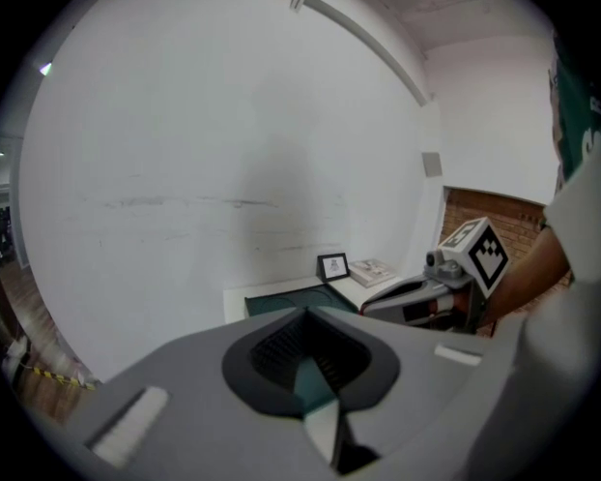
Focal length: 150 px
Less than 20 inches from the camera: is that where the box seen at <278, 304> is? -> Yes.
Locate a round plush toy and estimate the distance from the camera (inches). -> This image doesn't seem to have a round plush toy in it.
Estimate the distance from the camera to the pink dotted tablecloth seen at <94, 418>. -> This photo doesn't show any pink dotted tablecloth.
